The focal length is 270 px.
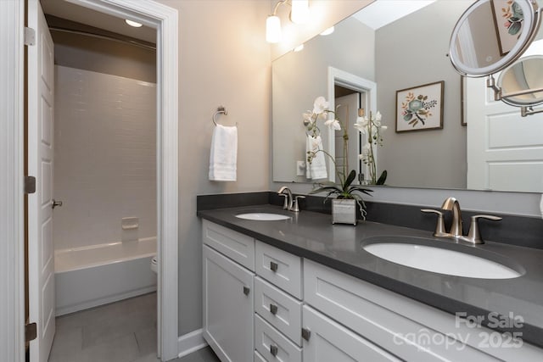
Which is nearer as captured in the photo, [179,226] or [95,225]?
[179,226]

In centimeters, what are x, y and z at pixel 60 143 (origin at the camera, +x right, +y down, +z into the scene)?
(-194, -34, 245)

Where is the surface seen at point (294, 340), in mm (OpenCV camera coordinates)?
(78, 535, 893)

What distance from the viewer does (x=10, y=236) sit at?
3.79ft

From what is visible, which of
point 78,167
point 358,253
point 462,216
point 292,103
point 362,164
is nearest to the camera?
point 358,253

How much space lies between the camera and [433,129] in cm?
111

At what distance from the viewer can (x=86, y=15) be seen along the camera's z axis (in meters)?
2.25

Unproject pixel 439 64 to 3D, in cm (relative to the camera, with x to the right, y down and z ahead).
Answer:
(68, -47, 108)

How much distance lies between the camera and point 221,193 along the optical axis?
1.72 metres

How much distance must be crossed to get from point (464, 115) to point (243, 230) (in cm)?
99

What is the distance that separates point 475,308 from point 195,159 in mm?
1457

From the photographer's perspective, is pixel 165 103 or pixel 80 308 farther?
pixel 80 308

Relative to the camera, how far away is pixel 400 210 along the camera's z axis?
1.17 metres

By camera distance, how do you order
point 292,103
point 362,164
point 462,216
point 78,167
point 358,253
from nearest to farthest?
1. point 358,253
2. point 462,216
3. point 362,164
4. point 292,103
5. point 78,167

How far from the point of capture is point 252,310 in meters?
1.12

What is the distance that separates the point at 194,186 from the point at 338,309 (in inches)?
44.9

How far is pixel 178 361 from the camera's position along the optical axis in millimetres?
1497

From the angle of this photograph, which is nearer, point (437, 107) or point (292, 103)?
point (437, 107)

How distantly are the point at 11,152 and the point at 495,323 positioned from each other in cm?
170

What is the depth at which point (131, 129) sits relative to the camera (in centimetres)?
278

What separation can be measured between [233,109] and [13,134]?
1098 mm

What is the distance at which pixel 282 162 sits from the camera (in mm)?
1875

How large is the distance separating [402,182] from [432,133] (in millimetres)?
238
